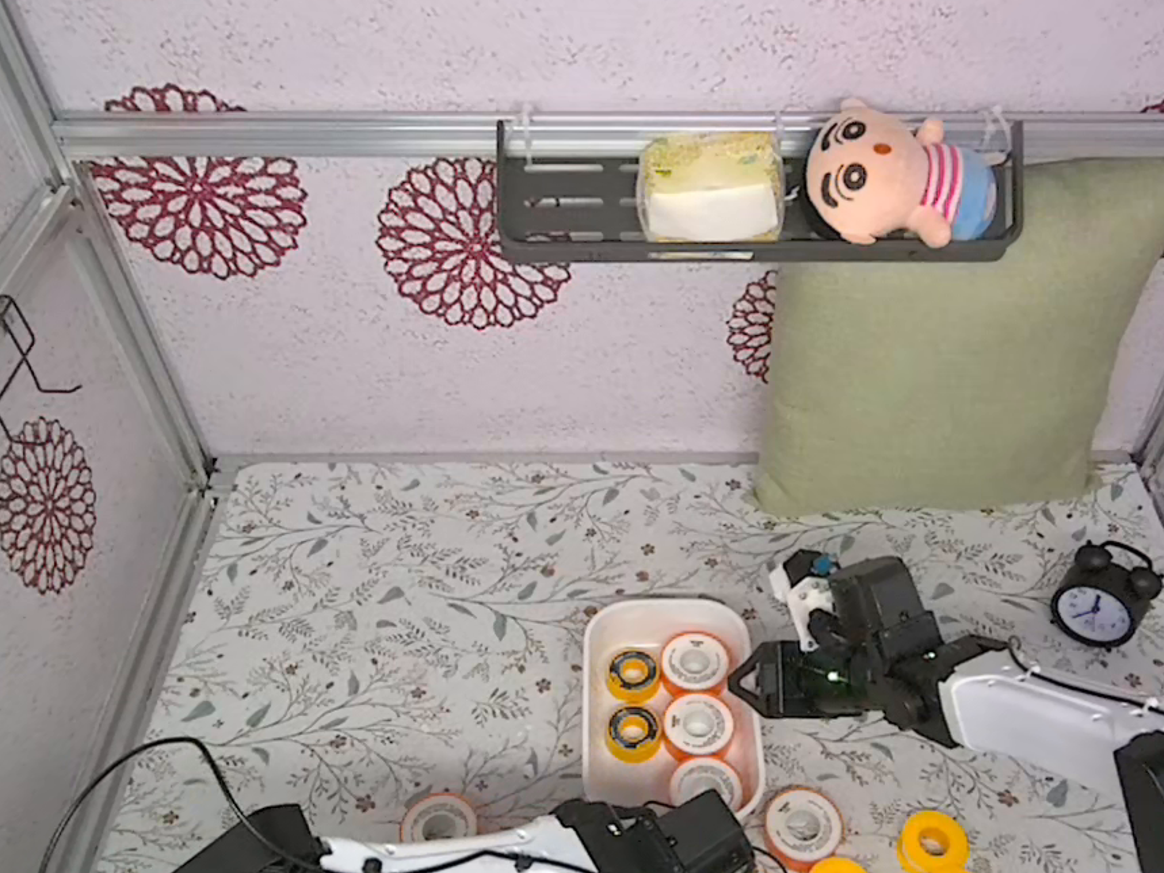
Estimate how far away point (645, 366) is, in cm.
119.3
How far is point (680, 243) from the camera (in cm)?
91.5
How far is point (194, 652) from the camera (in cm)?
106.9
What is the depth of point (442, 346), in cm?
116.4
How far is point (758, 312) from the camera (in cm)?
114.3
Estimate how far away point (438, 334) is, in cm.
114.8
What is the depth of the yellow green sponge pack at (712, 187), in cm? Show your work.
True span ≈ 13.3 cm
Edge pixels: (638, 187), (785, 187)
Span in pixels = 785 - 638 = 147 px
Focal length ≈ 1010 px
Depth = focal length · true span / span in pixels = 1010 · 13.3 / 147 = 91.4 cm
